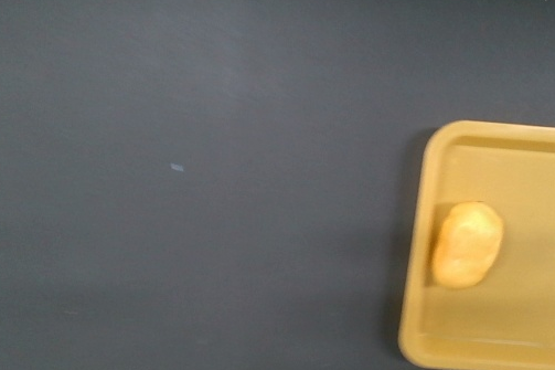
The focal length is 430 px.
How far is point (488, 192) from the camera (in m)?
0.447
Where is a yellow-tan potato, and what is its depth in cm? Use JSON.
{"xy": [467, 250], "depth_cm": 41.2}
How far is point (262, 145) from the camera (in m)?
0.449
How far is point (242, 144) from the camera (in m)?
0.450
